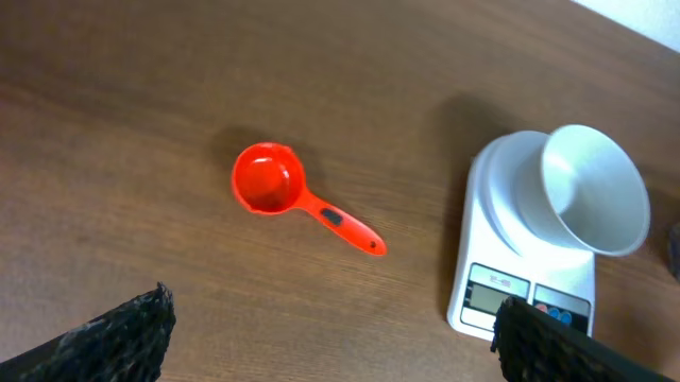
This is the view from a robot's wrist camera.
Suppose you drive the end effector forward by 10 cm. Would you still come up short of the cup at (581, 200)?
[A] Yes
[B] No
A
right shift needed to reach the cup at (581, 200)?
[A] Yes
[B] No
A
Estimate the distance between the fingertips and the scoop at (272, 191).
[A] 21.3 cm
[B] 10.8 cm
A
